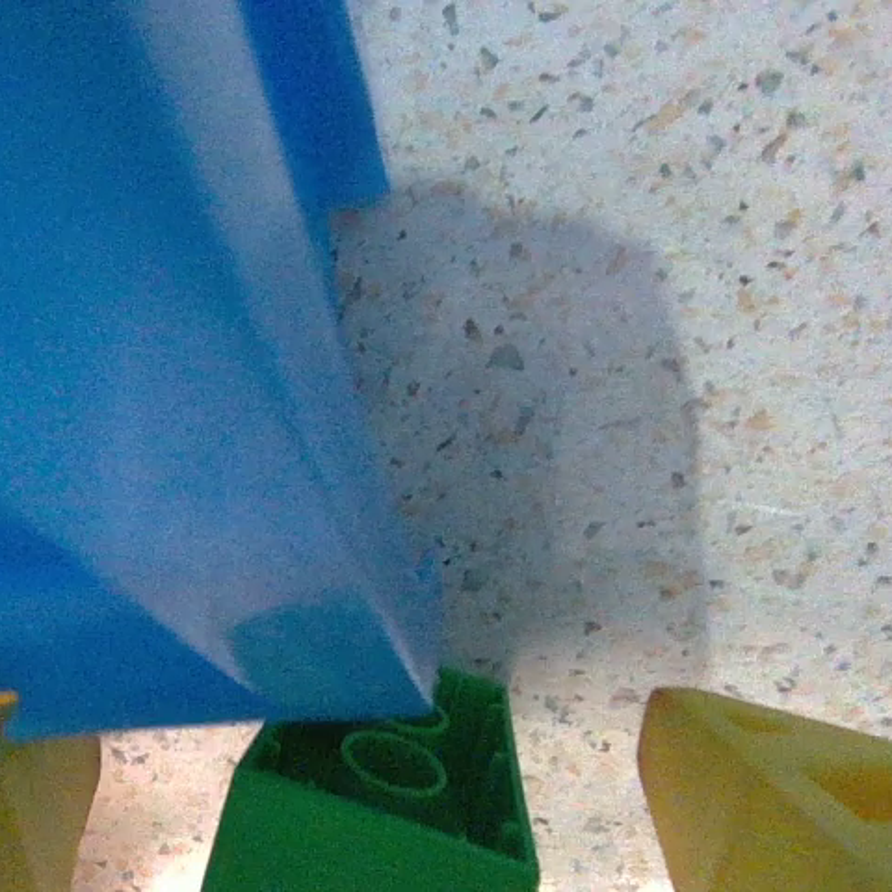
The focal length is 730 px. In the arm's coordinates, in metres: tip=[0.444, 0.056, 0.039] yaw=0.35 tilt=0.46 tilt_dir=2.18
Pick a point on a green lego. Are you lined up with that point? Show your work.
Green lego: at (381, 818)
Going straight down, the gripper lands at: (366, 723)
Offset right in the picture ≈ 0.005 m
Offset up in the picture ≈ -0.002 m
Picture right, in the arm's axes = (cos(yaw), sin(yaw)) = (cos(0.35), sin(0.35)) = (0.939, 0.343)
Picture up, in the arm's axes = (-sin(yaw), cos(yaw)) = (-0.343, 0.939)
Move = offset right * picture right + offset up * picture up = 0.005 * (0.939, 0.343) + (-0.002) * (-0.343, 0.939) = (0.005, 0.000) m
Goal = tip + move = (0.444, 0.056) + (0.005, 0.000) = (0.449, 0.056) m
Distance to move = sqrt(0.005^2 + 0.000^2) = 0.005 m
Lined up (within 0.02 m)? 0.005 < 0.02, so yes
